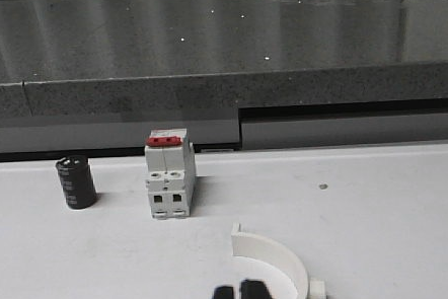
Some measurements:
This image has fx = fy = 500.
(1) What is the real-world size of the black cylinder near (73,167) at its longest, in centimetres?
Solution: ~5.2 cm
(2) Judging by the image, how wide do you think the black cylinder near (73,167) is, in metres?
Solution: ~0.028 m
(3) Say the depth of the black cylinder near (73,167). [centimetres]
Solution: ~46.7 cm
